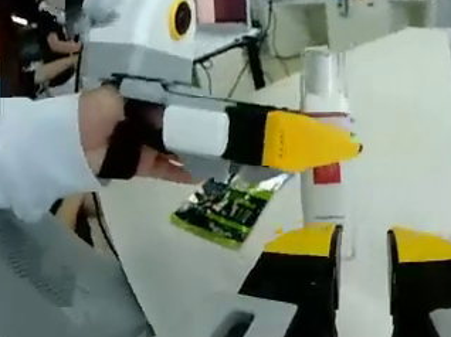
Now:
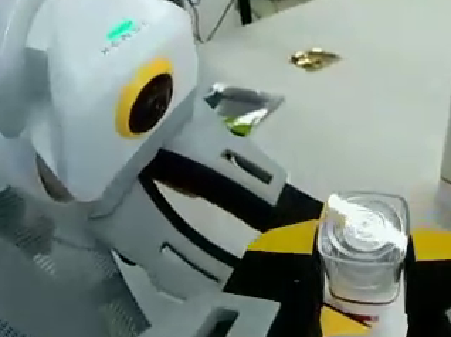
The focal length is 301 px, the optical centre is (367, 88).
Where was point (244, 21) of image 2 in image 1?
[257, 85]
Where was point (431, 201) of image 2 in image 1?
hidden
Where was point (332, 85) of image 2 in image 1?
hidden
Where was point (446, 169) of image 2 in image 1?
out of view
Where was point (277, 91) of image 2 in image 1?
hidden
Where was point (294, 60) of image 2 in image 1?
hidden
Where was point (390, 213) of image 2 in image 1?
hidden
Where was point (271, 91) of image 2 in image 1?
hidden
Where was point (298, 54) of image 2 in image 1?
hidden
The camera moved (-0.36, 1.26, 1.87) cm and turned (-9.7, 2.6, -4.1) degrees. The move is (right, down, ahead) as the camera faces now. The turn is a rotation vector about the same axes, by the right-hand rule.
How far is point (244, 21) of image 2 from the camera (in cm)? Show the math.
Same point in image 1: (257, 85)
Lens distortion: too large to triangulate
Depth by eye ≈ 82.6 cm
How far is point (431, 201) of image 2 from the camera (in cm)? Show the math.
Same point in image 1: hidden, so can't triangulate
Depth by eye ≈ 23.7 cm
